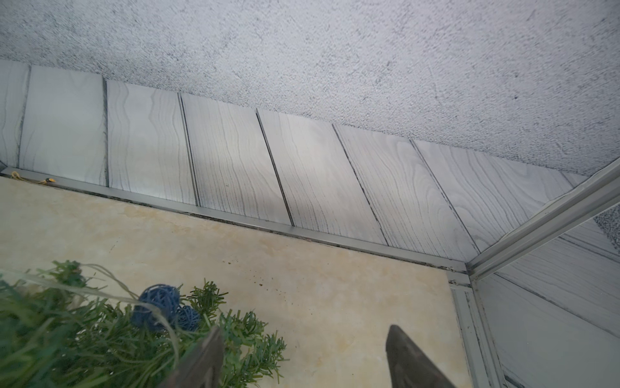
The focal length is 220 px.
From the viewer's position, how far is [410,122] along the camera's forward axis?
1.003ft

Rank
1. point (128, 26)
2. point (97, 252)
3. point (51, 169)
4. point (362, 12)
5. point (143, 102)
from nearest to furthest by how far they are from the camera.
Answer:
point (362, 12) → point (128, 26) → point (143, 102) → point (97, 252) → point (51, 169)

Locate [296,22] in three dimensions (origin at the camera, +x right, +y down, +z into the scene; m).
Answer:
(-0.012, -0.198, 0.250)

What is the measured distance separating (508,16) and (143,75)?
0.460 m

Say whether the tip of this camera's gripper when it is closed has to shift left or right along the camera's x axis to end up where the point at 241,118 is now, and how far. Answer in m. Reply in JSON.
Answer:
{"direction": "left", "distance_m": 0.107}

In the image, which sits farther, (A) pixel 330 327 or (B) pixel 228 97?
(A) pixel 330 327

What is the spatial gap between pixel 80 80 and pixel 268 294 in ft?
1.483

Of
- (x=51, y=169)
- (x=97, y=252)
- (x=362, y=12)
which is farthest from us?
(x=51, y=169)

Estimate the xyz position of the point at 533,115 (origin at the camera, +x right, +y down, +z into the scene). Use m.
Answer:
(0.275, -0.104, 0.262)

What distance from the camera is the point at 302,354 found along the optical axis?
0.365 meters

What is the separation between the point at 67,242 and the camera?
1.393 ft

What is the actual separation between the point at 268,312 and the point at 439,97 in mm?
408

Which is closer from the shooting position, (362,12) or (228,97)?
(362,12)

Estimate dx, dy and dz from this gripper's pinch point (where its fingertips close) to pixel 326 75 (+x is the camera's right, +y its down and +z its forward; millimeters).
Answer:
(26, -212, 191)

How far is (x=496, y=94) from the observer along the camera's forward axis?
257 millimetres

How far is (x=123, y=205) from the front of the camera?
483mm

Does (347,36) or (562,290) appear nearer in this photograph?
(347,36)

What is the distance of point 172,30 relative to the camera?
28.0 cm

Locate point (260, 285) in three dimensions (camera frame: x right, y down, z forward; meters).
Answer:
(-0.090, 0.142, 0.420)

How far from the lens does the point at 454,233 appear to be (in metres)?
0.414

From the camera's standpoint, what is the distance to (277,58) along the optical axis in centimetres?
28.3

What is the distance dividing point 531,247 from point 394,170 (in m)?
0.288

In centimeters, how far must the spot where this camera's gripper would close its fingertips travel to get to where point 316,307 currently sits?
33.9

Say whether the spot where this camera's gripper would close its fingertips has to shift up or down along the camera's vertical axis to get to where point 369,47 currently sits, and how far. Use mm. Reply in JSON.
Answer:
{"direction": "up", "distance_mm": 224}

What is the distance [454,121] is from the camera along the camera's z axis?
29.0cm

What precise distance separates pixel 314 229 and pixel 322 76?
295 mm

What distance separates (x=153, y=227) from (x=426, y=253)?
590 millimetres
